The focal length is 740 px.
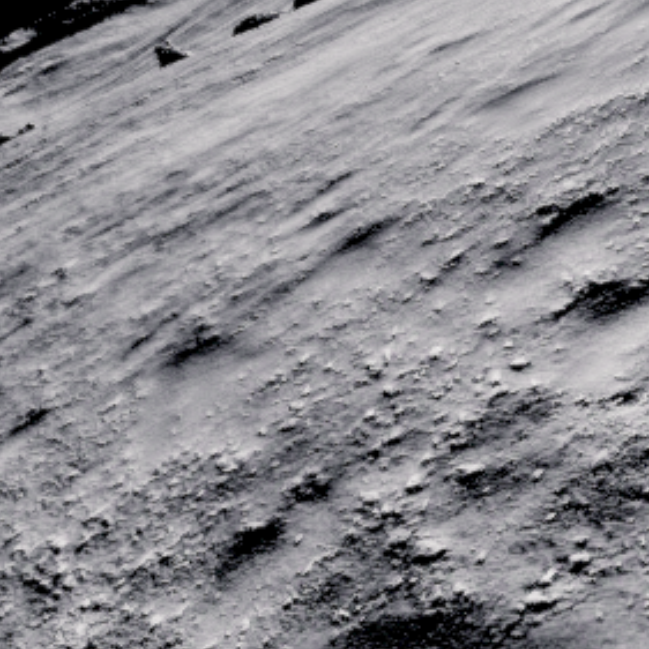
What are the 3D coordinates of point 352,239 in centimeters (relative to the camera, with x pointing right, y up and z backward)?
(25, 81, -669)

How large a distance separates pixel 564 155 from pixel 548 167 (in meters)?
0.15

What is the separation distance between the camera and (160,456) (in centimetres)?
564

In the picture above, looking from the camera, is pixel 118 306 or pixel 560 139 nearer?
pixel 560 139

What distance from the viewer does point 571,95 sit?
6344 millimetres

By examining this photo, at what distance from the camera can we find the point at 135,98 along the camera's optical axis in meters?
33.7

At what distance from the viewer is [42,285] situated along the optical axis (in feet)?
43.1

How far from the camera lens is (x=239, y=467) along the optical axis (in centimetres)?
488

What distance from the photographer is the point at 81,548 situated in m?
5.25

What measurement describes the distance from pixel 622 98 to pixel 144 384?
4802 mm

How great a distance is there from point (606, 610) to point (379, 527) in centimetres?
125

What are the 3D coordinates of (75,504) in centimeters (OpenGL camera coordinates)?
(-184, -127, -583)

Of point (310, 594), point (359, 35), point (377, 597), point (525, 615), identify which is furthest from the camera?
point (359, 35)

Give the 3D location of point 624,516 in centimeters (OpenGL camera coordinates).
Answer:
(111, -68, -289)

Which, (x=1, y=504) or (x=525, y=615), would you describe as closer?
(x=525, y=615)

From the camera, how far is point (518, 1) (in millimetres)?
11234

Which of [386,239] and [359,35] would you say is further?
[359,35]

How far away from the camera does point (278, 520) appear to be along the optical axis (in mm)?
4235

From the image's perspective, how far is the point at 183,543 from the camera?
461 cm

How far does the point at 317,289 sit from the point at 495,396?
2.62 meters

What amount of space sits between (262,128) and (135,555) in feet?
34.8

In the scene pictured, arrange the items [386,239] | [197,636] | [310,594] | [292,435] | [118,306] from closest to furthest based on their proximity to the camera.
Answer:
1. [310,594]
2. [197,636]
3. [292,435]
4. [386,239]
5. [118,306]

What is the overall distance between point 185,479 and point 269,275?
255cm
